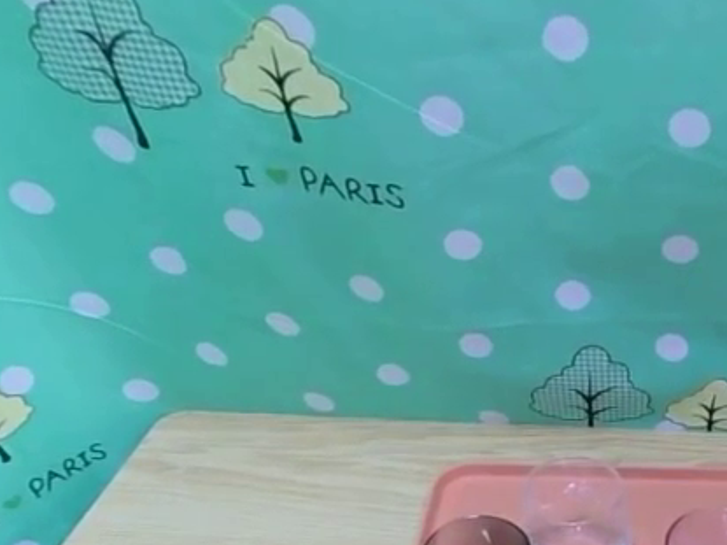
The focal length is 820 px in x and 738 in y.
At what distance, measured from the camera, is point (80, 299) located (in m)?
0.744

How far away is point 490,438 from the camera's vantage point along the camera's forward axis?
27.61 inches

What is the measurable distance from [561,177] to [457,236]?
0.289ft

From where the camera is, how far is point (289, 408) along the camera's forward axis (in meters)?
0.769

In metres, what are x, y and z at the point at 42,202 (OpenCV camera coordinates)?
(-0.220, -0.048, 0.693)

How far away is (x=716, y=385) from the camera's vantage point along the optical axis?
626mm

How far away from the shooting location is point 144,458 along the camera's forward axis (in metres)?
0.769

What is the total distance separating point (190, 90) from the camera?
1.948 ft

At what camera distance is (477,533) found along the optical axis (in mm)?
530

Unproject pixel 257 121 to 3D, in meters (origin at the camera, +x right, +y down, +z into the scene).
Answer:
(-0.061, -0.103, 0.588)

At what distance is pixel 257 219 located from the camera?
63.6cm

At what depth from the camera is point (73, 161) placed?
0.669 metres

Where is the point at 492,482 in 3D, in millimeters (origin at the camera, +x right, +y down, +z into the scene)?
(96, 181, 626)
